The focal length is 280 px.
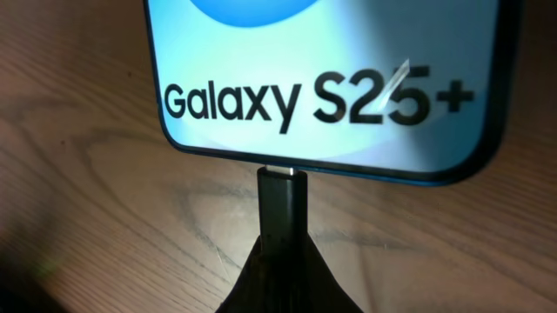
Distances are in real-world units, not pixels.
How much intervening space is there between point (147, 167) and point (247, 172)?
3.56 inches

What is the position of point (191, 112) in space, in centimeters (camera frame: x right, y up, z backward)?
(-2.1, 1.0, -6.9)

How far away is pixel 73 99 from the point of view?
258 mm

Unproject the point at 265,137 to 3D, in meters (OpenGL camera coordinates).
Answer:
(-0.002, 0.004, -0.063)

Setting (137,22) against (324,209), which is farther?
(137,22)

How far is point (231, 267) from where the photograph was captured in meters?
0.222

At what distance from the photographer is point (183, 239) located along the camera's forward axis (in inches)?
9.16

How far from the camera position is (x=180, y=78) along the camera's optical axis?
0.225 feet

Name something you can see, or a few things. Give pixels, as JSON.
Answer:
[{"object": "charger plug", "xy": [280, 204]}]

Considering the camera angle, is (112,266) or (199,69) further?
(112,266)

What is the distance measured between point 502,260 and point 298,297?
0.610 feet

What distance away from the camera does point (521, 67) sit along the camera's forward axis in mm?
172

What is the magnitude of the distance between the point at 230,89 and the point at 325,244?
16.8 centimetres

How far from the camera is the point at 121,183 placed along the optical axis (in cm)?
24.7

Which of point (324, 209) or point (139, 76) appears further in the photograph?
point (139, 76)

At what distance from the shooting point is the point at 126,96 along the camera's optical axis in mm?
244

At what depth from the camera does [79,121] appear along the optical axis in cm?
25.7

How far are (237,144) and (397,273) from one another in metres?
0.177
